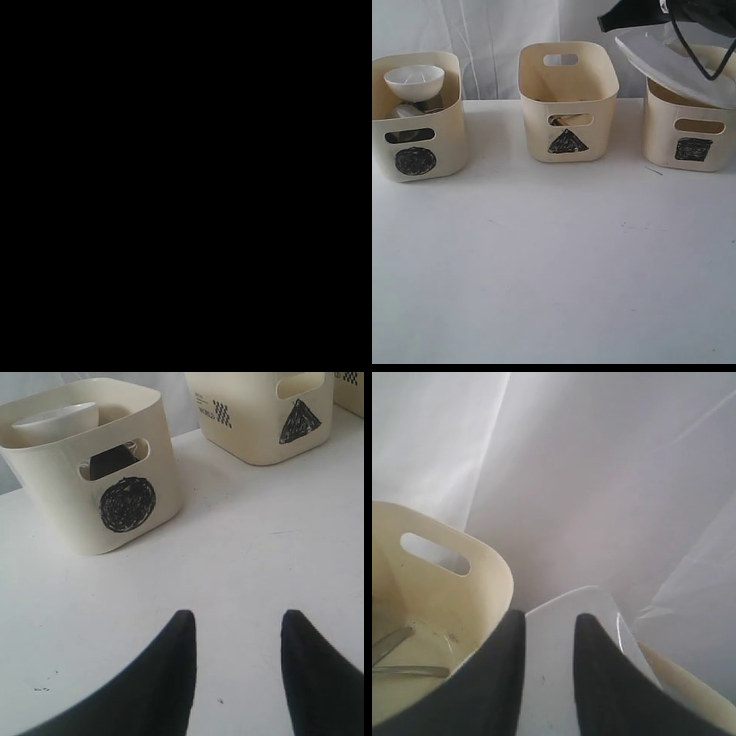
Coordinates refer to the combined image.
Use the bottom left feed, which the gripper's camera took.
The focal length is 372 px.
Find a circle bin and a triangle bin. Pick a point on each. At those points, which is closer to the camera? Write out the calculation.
Circle bin: at (53, 501), depth ~ 37.9 cm
Triangle bin: at (249, 434), depth ~ 51.9 cm
Depths: 37.9 < 51.9
Answer: circle bin
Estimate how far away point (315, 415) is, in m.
0.514
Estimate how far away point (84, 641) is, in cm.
33.4
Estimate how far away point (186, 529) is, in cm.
45.5
